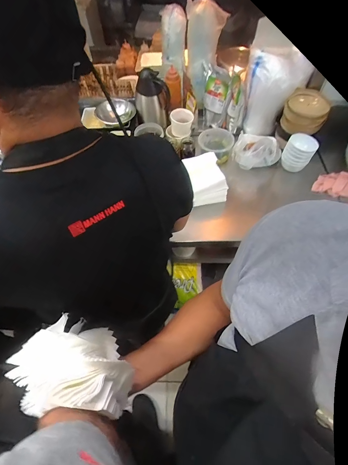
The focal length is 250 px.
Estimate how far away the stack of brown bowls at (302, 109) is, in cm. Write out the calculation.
Opposite edges: (282, 111), (330, 111)
Physical size: about 17.9 cm
Size in the image = 330 - 282 = 48 px
Distance = focal length * physical size / size in the image = 250 * 17.9 / 48 = 93.2 cm
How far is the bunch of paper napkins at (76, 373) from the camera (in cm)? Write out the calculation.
Opposite edges: (4, 375), (133, 374)
Physical size: about 21.7 cm
Size in the image = sqrt((133 - 4)^2 + (375 - 374)^2) = 129 px
Distance = focal length * physical size / size in the image = 250 * 21.7 / 129 = 42.1 cm
